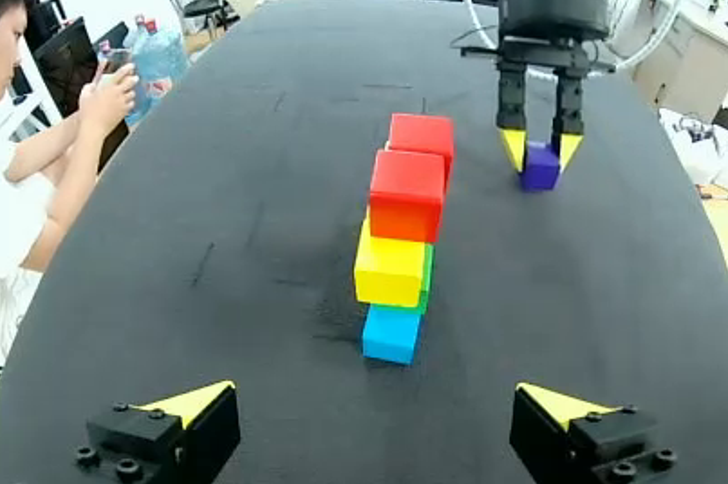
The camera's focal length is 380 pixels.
Reading the picture like a line of English text, which of the purple cube located at (542,165) or the yellow cube located at (389,264) would you reach last? the purple cube
Would the lens need a shorter focus distance for the yellow cube located at (389,264) than for the purple cube located at (542,165)? yes
To nest the red cube located at (405,197) onto the purple cube located at (542,165), which horizontal direction must the red cube located at (405,197) move as the camera sees it: left or right? right
